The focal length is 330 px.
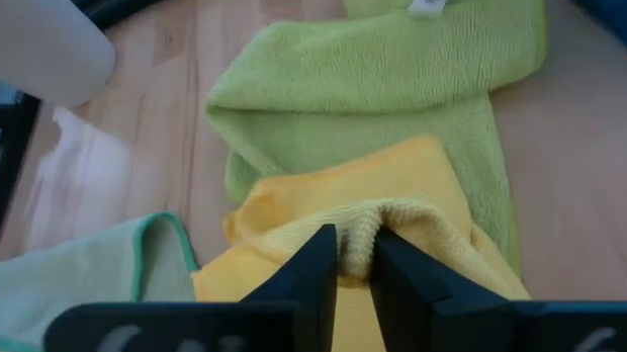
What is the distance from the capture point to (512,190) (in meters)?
0.169

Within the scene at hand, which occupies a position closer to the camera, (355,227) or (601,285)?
(355,227)

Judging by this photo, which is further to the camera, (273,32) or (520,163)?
(273,32)

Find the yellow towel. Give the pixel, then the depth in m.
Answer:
[361, 233], 0.092 m

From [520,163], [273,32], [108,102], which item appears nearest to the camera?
[520,163]

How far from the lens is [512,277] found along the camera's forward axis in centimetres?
14.7

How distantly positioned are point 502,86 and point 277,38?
0.496ft

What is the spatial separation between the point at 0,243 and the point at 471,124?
444 mm

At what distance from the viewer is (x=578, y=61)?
18.1 centimetres

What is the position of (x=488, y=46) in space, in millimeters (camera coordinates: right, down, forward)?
(98, -73, 182)

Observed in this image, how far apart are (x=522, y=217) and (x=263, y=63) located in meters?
0.187

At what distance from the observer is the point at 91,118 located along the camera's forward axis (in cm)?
35.6

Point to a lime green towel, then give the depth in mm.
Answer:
(376, 86), 208 mm

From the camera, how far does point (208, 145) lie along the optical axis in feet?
0.883

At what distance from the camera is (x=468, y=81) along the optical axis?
0.185 m

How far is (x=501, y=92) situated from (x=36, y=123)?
492 millimetres

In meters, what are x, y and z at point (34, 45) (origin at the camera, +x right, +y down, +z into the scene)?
(-0.259, -0.122, 0.307)

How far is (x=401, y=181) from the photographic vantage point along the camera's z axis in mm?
172

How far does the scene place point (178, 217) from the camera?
0.252 meters
